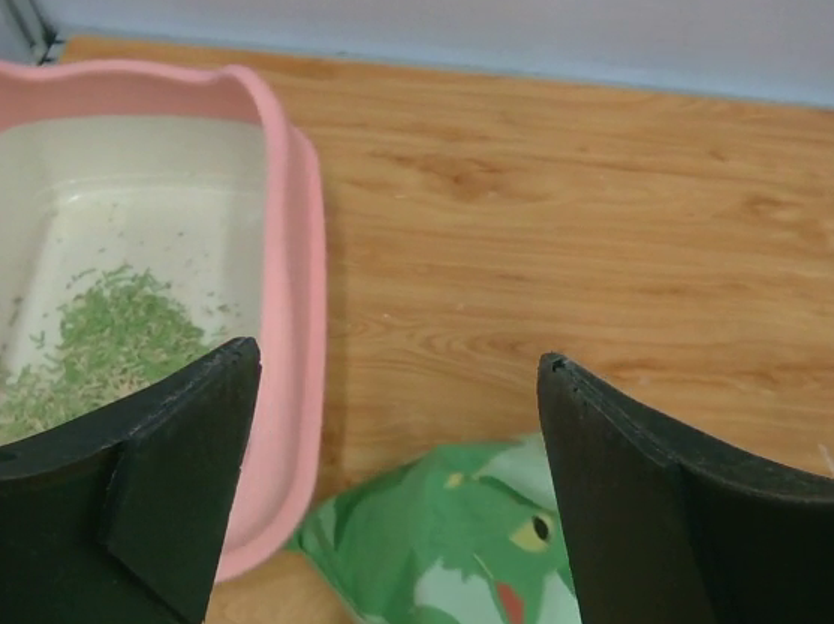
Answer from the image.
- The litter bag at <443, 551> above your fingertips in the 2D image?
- no
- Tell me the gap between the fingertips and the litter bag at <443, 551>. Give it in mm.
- approx. 201 millimeters
